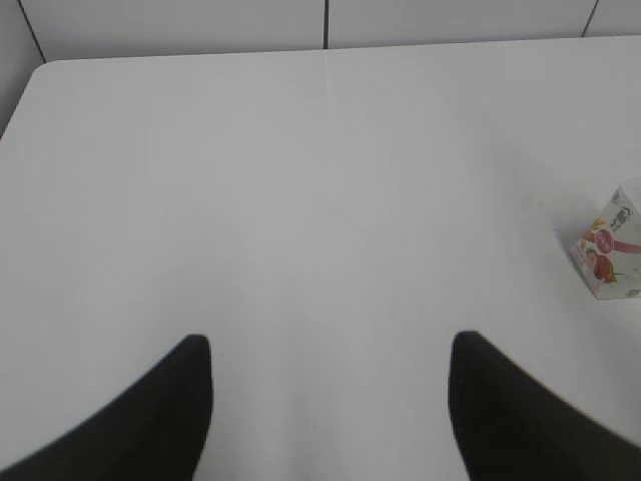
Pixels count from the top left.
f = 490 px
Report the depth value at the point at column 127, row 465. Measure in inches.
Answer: Its depth is about 2.9 inches.
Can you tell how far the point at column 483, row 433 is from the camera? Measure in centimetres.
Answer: Approximately 9.9 centimetres.
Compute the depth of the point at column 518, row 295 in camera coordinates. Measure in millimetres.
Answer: 414 millimetres from the camera.
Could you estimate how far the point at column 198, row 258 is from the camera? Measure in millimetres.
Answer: It's 448 millimetres away.
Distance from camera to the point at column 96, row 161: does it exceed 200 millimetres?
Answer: Yes.
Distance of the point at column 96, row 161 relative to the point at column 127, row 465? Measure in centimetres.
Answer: About 52.6 centimetres.
